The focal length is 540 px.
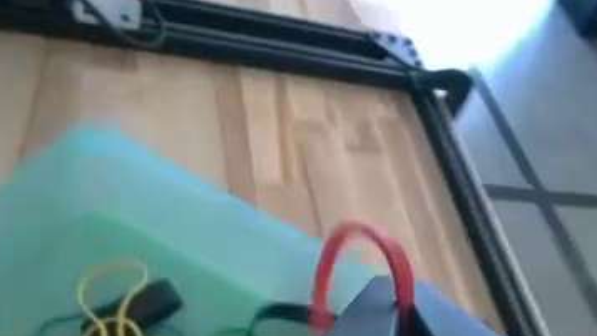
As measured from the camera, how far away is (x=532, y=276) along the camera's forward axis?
163.9cm

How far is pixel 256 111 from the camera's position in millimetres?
507

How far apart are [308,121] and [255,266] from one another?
0.593 feet

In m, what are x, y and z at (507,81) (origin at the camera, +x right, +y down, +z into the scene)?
(0.978, -0.407, 2.493)

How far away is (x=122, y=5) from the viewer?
0.505 m

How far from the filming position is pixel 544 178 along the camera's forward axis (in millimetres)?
2025

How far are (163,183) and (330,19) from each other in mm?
379

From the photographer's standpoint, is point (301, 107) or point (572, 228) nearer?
point (301, 107)

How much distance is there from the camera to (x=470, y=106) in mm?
2247

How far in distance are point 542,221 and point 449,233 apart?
1.568 meters

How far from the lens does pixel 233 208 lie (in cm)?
36.3

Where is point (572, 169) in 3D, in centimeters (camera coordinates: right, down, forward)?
(112.4, 0.3, 212.7)

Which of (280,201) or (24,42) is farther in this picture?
(24,42)

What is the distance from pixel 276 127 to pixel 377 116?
11.3 cm

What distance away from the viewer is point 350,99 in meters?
0.560

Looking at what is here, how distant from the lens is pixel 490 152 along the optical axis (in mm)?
2042

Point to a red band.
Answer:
(360, 264)

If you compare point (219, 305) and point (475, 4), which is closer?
point (219, 305)
